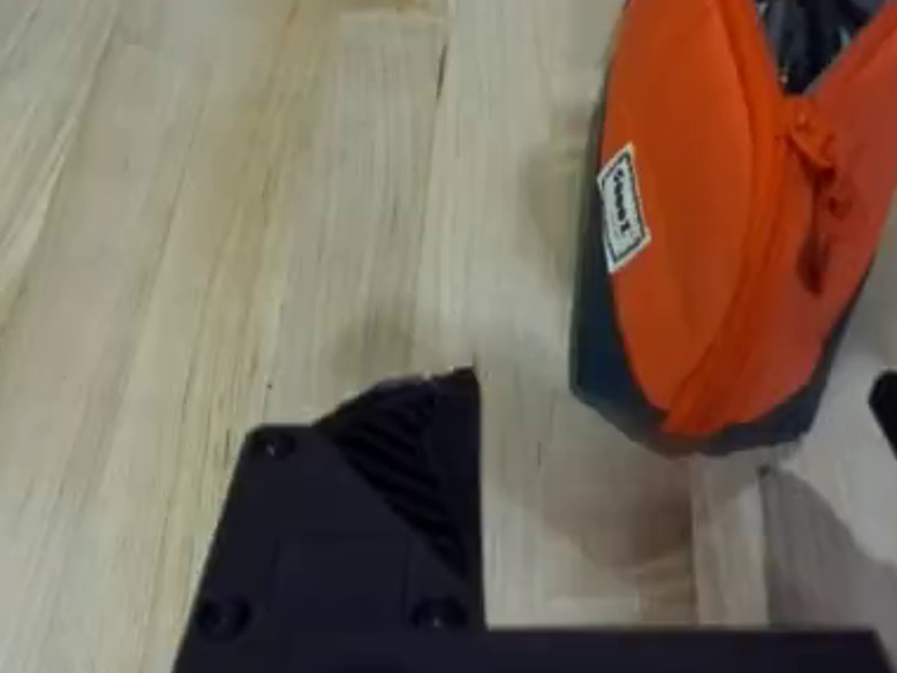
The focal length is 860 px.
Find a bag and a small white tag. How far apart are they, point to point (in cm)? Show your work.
Bag: pixel (770, 62), depth ~ 22.1 cm
Small white tag: pixel (624, 223), depth ~ 26.6 cm
Offset in the image plane ~ 4.7 cm
Depth offset = 26.6 - 22.1 = 4.5 cm
Straight-line distance = sqrt(offset in the image plane**2 + depth offset**2) = sqrt(4.7**2 + 4.5**2) = 6.5 cm
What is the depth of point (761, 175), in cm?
21.5
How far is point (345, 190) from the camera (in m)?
0.320
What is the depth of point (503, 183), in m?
0.324
